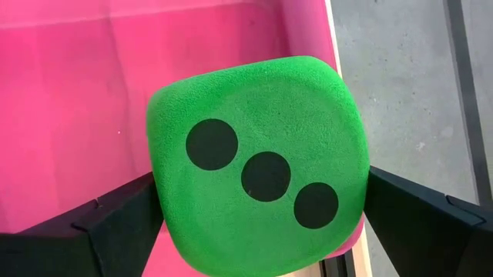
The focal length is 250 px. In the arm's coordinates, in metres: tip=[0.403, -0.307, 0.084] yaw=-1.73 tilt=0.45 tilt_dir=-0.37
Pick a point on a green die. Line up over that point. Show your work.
Green die: at (256, 133)
Where the gripper would land: (270, 180)
Offset right in the picture ≈ -0.010 m
Offset up in the picture ≈ 0.018 m
Picture right, in the arm's axes = (cos(yaw), sin(yaw)) = (cos(-1.73), sin(-1.73)) = (-0.159, -0.987)
Picture up, in the arm's axes = (-sin(yaw), cos(yaw)) = (0.987, -0.159)
Move = offset right * picture right + offset up * picture up = -0.010 * (-0.159, -0.987) + 0.018 * (0.987, -0.159) = (0.019, 0.007) m
Goal = tip + move = (0.403, -0.307) + (0.019, 0.007) = (0.422, -0.300) m
Length of the move = sqrt(0.019^2 + 0.007^2) = 0.02025 m
Lined up before moving (within 0.02 m)? 0.02025 >= 0.02, so no
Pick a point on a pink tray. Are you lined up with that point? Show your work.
Pink tray: at (93, 52)
Where the gripper would land: (270, 180)
Offset right in the picture ≈ -0.116 m
Offset up in the picture ≈ 0.088 m
Picture right, in the arm's axes = (cos(yaw), sin(yaw)) = (cos(-1.73), sin(-1.73)) = (-0.159, -0.987)
Picture up, in the arm's axes = (-sin(yaw), cos(yaw)) = (0.987, -0.159)
Move = offset right * picture right + offset up * picture up = -0.116 * (-0.159, -0.987) + 0.088 * (0.987, -0.159) = (0.105, 0.101) m
Goal = tip + move = (0.403, -0.307) + (0.105, 0.101) = (0.508, -0.206) m
Length of the move = sqrt(0.105^2 + 0.101^2) = 0.146 m
Lined up (within 0.02 m)? 0.146 >= 0.02, so no
